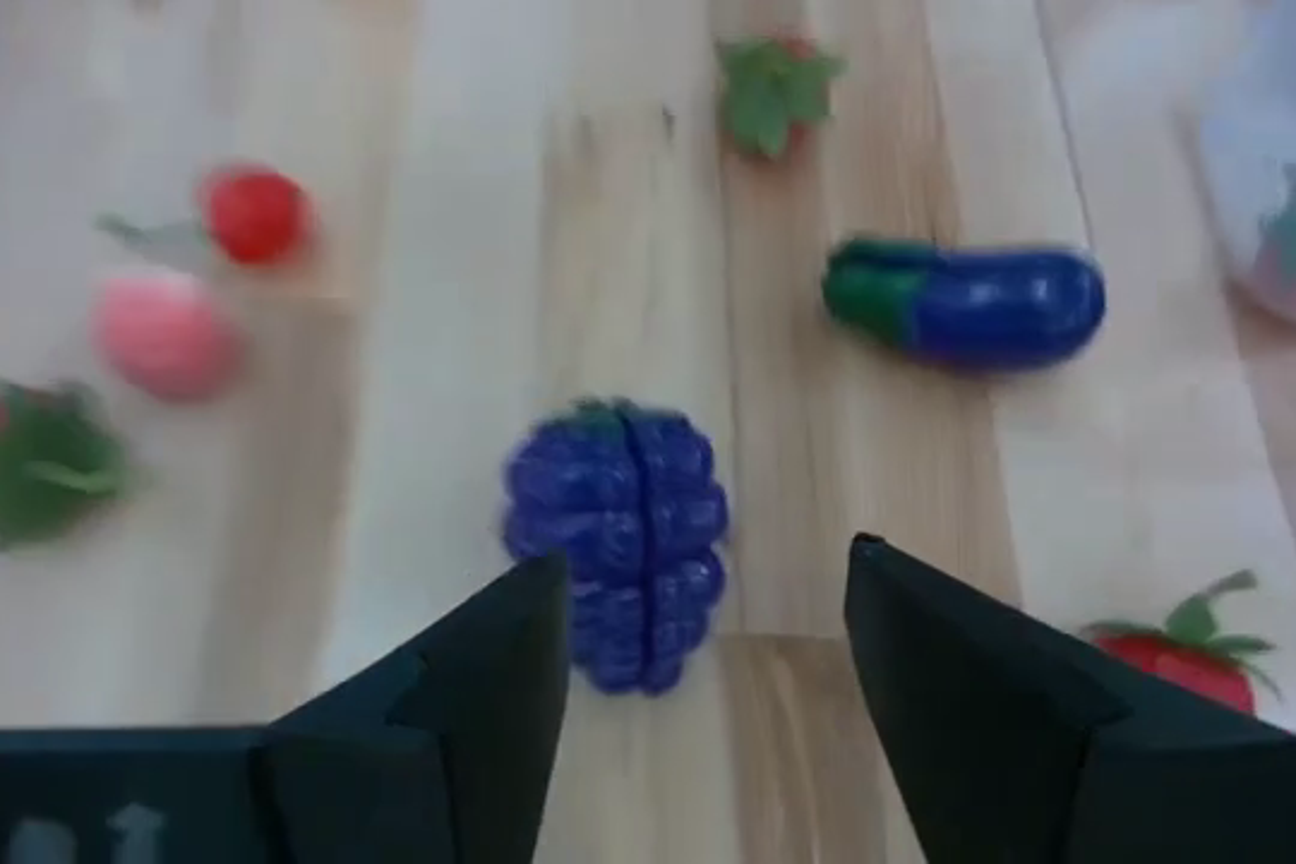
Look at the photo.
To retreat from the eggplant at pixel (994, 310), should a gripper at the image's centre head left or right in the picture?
left
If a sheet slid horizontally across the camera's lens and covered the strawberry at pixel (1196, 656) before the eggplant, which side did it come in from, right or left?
right
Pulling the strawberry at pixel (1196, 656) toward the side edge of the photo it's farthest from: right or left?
left
